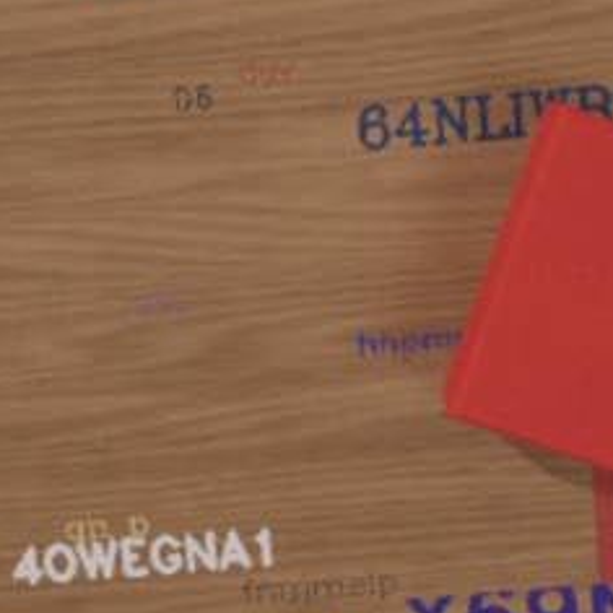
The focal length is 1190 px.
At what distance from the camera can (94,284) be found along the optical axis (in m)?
0.287

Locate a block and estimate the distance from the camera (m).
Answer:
[596, 289], 0.258 m

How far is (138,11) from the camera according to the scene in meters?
0.275

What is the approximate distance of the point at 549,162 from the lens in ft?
0.832

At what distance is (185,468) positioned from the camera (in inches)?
11.61

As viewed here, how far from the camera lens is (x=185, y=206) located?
283mm

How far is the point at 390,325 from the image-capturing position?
11.27 inches

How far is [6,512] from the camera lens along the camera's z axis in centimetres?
29.9

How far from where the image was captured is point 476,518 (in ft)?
0.966
